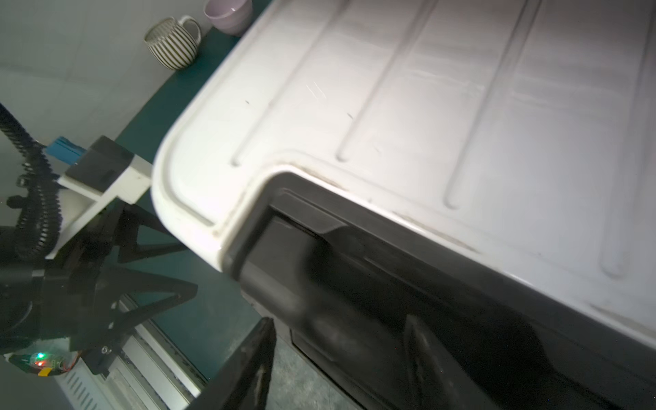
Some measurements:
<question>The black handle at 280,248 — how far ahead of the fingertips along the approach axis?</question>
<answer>Looking down the gripper's axis, the fingertips are behind the black handle at 280,248 by 0.030 m.</answer>
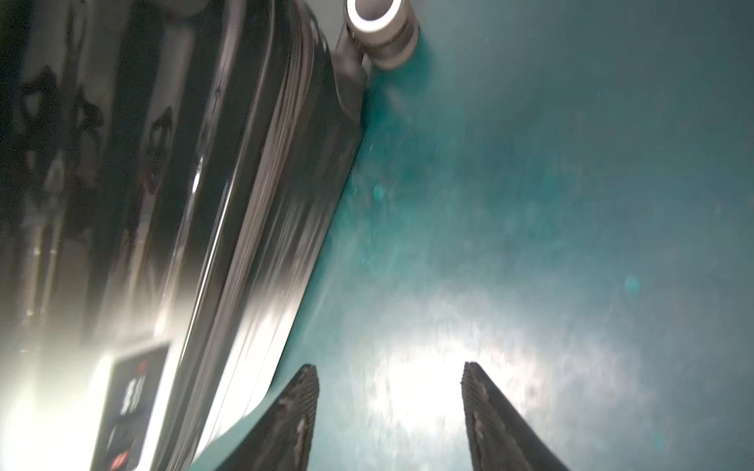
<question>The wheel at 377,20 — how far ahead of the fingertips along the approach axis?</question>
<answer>Looking down the gripper's axis, the fingertips are behind the wheel at 377,20 by 0.196 m.</answer>
